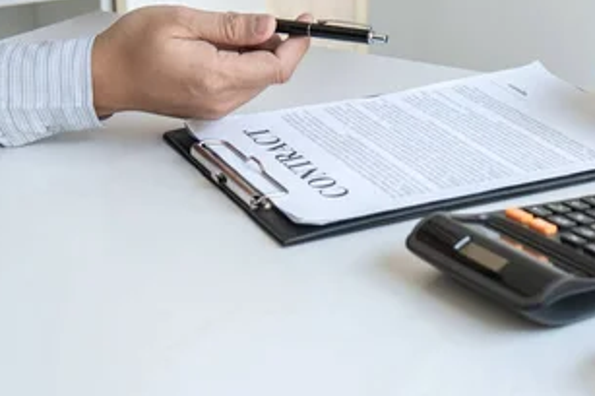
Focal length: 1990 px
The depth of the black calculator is 105.1 centimeters.
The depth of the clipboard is 112.6 centimeters.
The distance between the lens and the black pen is 127.6 centimeters.
